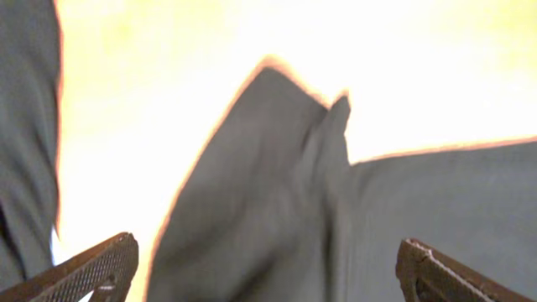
### If I want the jaws centered on the black fabric at 28,22 vertically in the wrist view, how far up or down do I go (centimeters)? Digits only. Count down as positive.
-6.9

### Is the black fabric at 28,22 sitting left or right of the fingertips?
left

### Estimate depth: the black fabric at 28,22. Answer in centimeters. Digits only.
32.1

